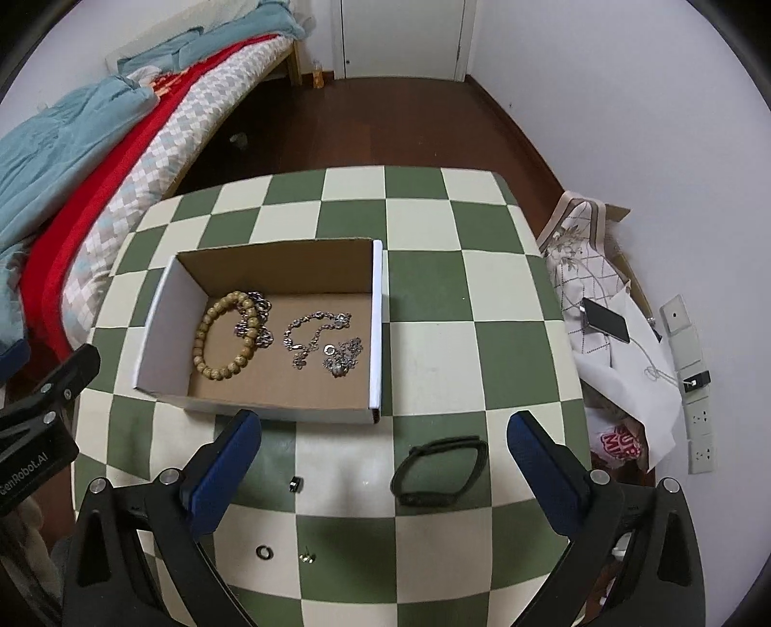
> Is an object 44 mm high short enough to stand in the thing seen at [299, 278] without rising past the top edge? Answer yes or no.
yes
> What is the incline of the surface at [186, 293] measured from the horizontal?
89°
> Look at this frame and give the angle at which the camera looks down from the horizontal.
63°
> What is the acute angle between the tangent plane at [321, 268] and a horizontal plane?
86°
